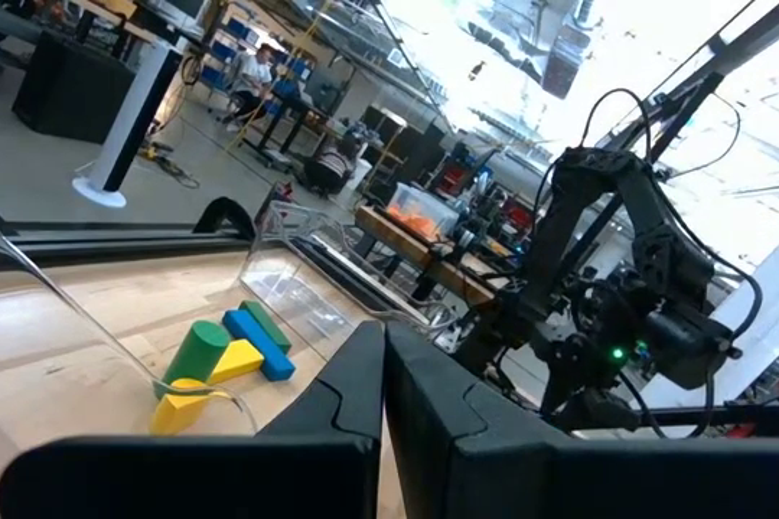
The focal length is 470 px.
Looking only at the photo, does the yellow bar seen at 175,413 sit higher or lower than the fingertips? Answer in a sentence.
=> In the photo, the yellow bar seen at 175,413 appears lower than the fingertips.
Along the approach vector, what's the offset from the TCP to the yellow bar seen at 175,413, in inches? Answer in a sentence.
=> For the fingertips to be even with the yellow bar seen at 175,413, the arm must advance 6.1 in.
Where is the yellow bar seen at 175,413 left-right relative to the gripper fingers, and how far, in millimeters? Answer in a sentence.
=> The side offset from the fingertips to the yellow bar seen at 175,413 works out to 121 mm to the left.
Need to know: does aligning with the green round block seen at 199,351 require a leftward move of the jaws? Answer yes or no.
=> yes
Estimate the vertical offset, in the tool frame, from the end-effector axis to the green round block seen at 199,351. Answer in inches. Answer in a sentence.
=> The gripper's vertical error to the green round block seen at 199,351, expressed in its own frame, is 4.4 in down.
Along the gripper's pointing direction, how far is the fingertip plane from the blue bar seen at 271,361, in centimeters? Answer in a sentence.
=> To be level with the blue bar seen at 271,361, the gripper must still advance 28.7 cm.
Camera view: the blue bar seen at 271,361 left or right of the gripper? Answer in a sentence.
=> To line up with the blue bar seen at 271,361, the gripper must shift left.
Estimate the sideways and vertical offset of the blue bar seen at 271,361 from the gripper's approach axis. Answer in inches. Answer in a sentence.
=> To line the gripper up with the blue bar seen at 271,361 in its own frame, it should move 3.1 in to the left and 7.1 in down.
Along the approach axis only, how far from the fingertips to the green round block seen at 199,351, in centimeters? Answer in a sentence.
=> The forward distance from the fingertips along the gripper's pointing direction to the green round block seen at 199,351 is 18.6 cm.
